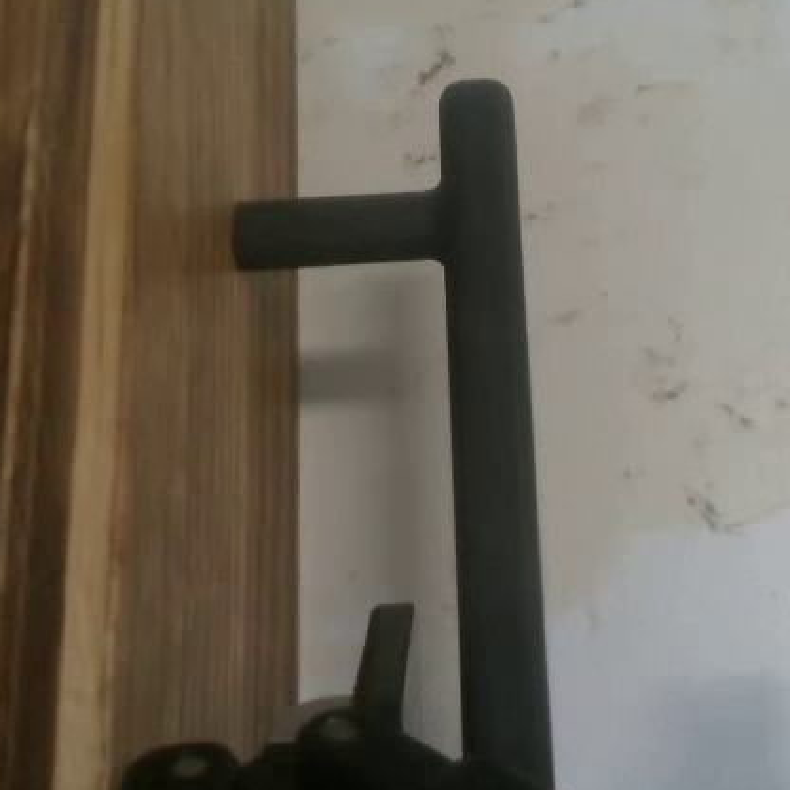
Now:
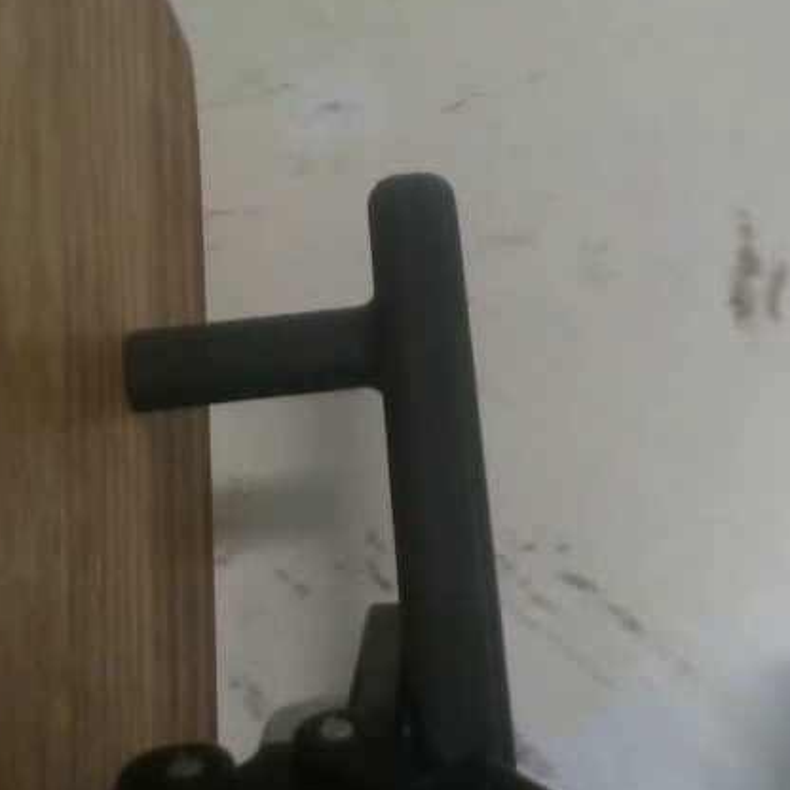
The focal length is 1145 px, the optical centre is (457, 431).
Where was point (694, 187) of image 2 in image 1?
out of view
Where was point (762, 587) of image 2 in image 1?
out of view
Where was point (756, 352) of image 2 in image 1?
out of view
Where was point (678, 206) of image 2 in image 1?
out of view
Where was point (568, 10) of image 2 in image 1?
out of view
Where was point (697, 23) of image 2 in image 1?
out of view
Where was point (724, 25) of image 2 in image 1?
out of view
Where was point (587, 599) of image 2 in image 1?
out of view
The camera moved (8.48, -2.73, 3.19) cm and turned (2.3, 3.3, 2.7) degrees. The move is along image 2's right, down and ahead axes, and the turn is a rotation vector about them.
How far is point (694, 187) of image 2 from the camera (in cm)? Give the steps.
In image 1: out of view, so can't triangulate
Estimated depth ≈ 26.6 cm
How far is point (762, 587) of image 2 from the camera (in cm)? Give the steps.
In image 1: out of view, so can't triangulate
Estimated depth ≈ 23.7 cm
